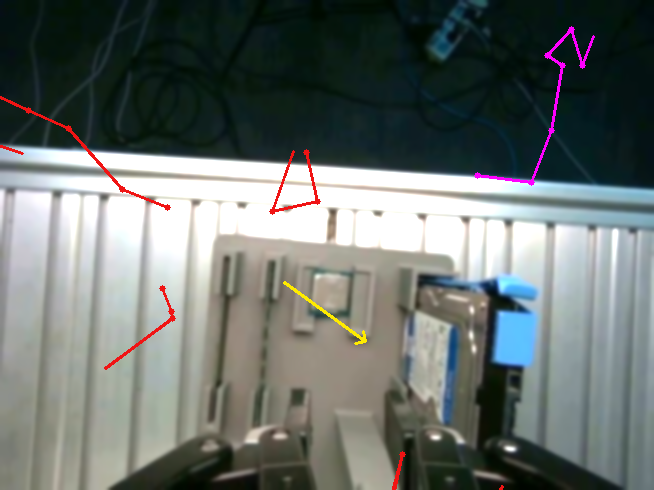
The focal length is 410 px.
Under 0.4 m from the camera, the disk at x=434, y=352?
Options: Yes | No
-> Yes
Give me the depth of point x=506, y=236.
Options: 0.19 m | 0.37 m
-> 0.37 m
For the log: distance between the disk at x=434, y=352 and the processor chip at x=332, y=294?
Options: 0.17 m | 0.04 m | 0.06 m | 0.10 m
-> 0.10 m
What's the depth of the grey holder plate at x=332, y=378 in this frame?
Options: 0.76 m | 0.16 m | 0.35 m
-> 0.35 m
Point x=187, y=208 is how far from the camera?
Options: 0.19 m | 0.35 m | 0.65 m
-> 0.35 m
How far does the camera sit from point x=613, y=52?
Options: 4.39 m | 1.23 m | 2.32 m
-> 1.23 m
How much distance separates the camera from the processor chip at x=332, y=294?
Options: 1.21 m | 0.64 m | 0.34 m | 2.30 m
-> 0.34 m
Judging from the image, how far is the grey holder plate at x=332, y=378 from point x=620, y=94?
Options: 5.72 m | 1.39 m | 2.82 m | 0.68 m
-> 1.39 m
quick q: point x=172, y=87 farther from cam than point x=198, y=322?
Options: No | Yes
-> Yes
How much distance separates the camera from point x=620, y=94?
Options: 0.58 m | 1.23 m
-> 1.23 m
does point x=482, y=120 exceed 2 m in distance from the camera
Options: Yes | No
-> No
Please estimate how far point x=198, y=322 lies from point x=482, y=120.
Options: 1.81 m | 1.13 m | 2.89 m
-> 1.13 m
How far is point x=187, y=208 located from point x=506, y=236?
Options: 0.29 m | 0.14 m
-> 0.29 m
